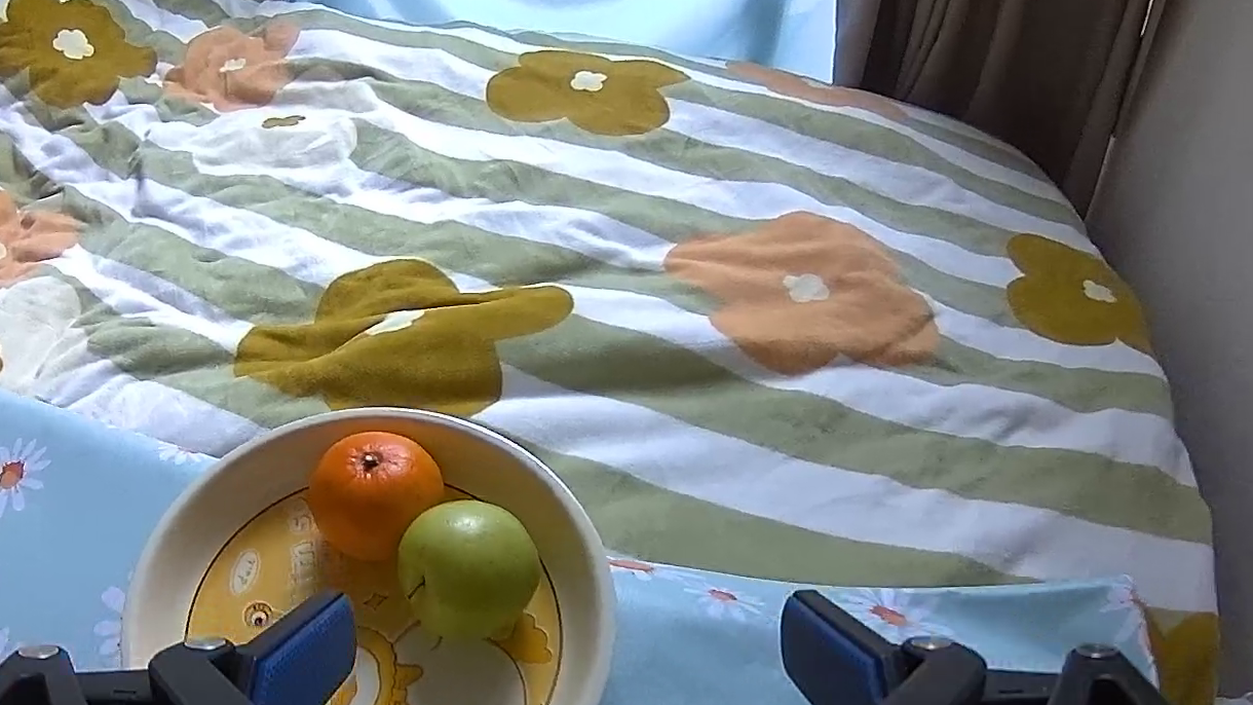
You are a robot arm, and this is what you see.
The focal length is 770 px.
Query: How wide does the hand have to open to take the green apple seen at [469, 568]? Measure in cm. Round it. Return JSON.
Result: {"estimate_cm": 6}
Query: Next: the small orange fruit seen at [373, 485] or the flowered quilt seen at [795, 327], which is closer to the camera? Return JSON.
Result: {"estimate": "small orange fruit"}
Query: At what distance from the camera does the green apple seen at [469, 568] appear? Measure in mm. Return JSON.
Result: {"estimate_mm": 281}
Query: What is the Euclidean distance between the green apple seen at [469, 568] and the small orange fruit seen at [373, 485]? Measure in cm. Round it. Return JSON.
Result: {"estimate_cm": 6}
